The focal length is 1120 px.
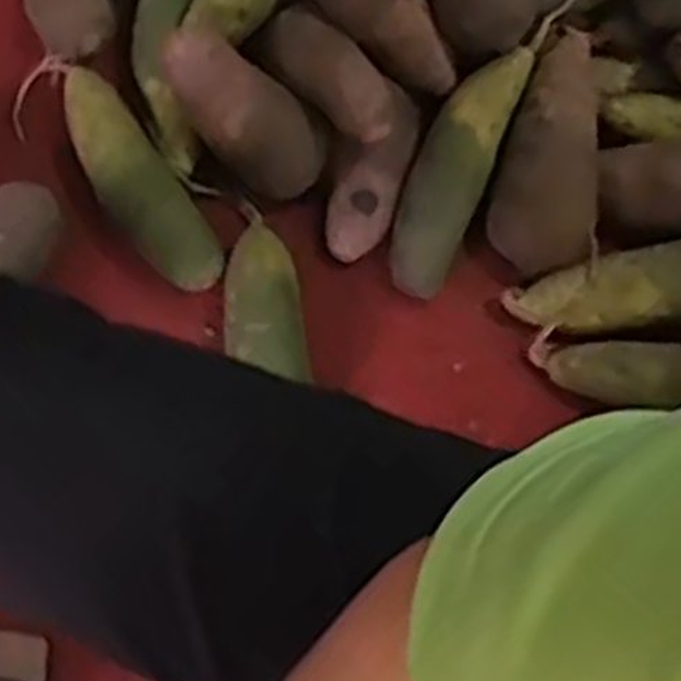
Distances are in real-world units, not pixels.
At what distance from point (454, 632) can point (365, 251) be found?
63.0cm

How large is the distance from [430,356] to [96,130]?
0.317 meters

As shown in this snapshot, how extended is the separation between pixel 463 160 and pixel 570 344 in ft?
0.526

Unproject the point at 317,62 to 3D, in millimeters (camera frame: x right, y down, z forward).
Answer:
(-17, -212, 843)

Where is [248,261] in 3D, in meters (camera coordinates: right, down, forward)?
(-0.070, -0.061, 0.844)

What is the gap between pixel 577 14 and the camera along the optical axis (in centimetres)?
93.2

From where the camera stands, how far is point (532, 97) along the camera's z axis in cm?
88.0

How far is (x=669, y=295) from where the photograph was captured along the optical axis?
34.66 inches

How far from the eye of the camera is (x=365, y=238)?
87.8 cm

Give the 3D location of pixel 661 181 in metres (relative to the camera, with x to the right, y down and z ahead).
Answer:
(0.250, -0.127, 0.914)

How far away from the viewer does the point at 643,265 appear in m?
0.876

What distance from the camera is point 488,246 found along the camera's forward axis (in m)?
0.931

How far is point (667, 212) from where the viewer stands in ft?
3.015

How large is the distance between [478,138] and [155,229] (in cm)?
25.6

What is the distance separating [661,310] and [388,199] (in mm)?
219

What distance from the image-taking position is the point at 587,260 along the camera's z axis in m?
0.885

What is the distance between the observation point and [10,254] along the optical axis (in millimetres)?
809

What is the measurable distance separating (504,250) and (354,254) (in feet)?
0.384
